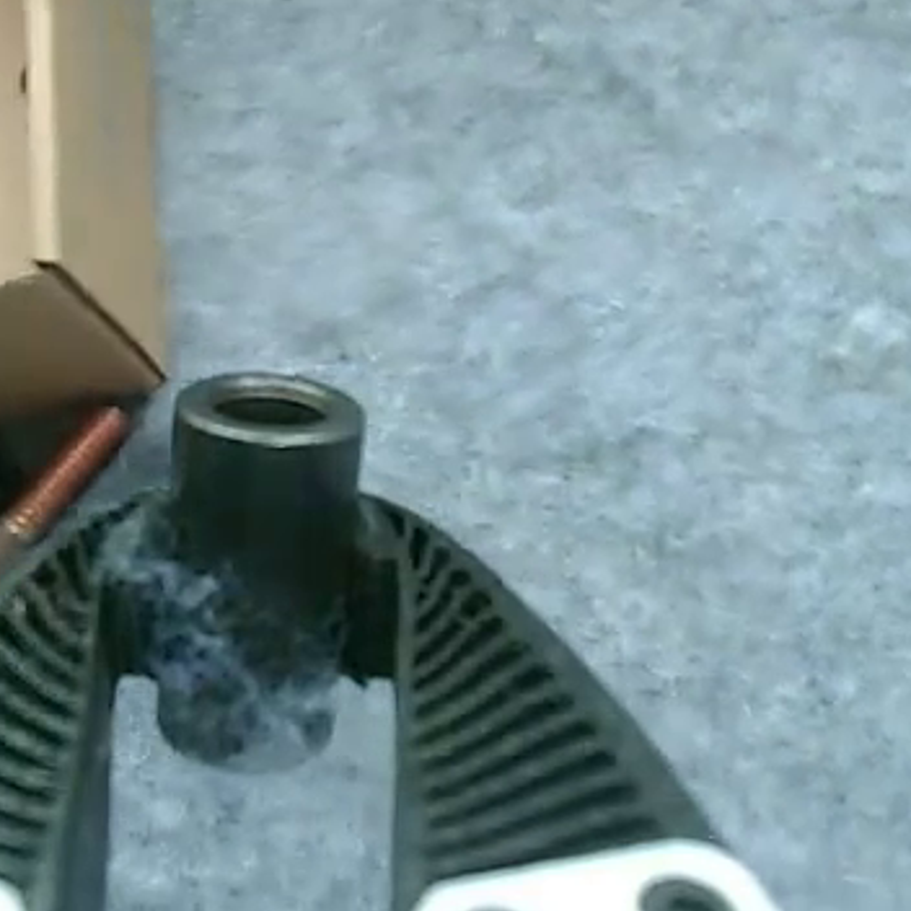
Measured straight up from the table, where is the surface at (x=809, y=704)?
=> It's 0.0 centimeters up.
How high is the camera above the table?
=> It's 19.7 centimeters up.
